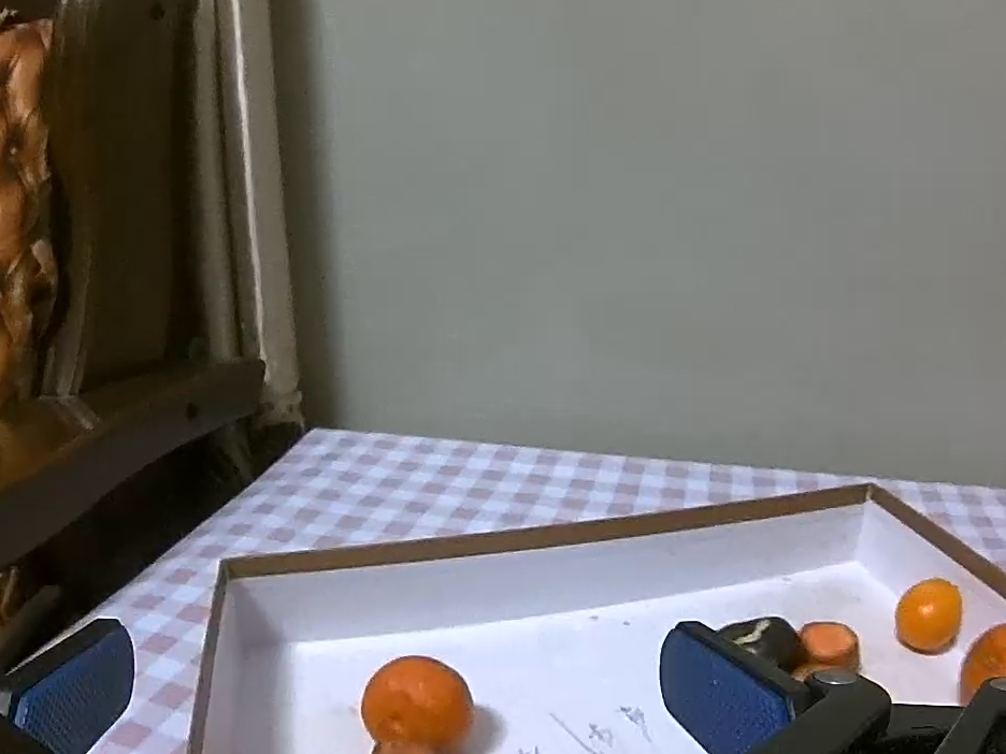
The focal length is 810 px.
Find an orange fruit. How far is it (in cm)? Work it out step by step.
Position in the image: (414, 702)
Edge pixels: (363, 695), (472, 707)
Apparent size = √((472 − 363)² + (707 − 695)²) = 110 px
Physical size ≈ 3.8 cm
Distance from the camera = focal length × physical size / apparent size = 810 × 3.8 / 110 = 28.0 cm
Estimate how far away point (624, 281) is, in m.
0.553
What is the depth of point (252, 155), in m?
0.577
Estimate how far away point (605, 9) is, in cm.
49.3
